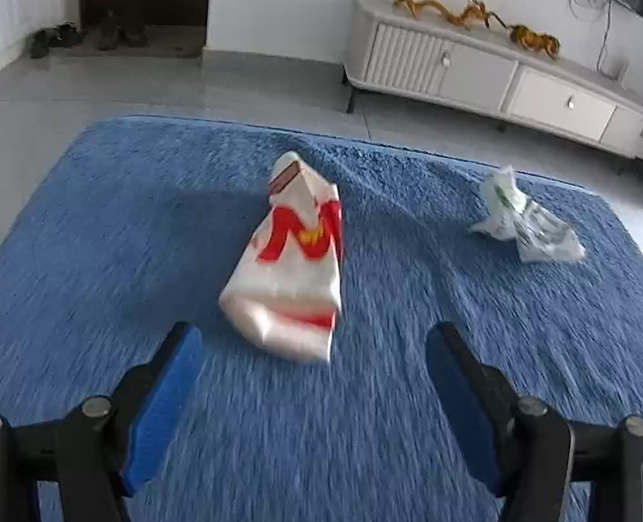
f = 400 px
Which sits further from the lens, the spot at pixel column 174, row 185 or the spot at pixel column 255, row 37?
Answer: the spot at pixel column 255, row 37
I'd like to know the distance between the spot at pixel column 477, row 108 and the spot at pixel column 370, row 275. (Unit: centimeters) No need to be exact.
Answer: 142 centimetres
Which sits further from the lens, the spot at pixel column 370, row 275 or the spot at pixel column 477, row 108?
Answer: the spot at pixel column 477, row 108
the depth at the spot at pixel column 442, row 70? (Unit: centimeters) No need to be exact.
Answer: 129 centimetres
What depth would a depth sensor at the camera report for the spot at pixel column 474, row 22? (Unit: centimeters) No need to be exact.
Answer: 130 centimetres
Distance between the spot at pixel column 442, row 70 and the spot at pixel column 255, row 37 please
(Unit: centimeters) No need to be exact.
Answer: 78 centimetres
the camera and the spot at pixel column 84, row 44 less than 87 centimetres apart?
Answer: nope
